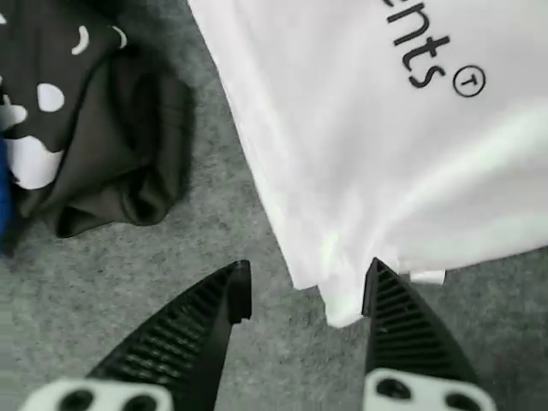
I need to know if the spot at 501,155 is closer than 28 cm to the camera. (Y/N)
Y
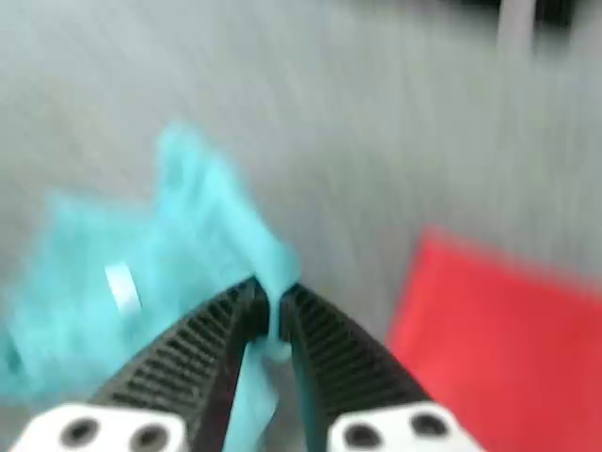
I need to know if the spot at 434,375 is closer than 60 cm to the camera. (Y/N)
Y
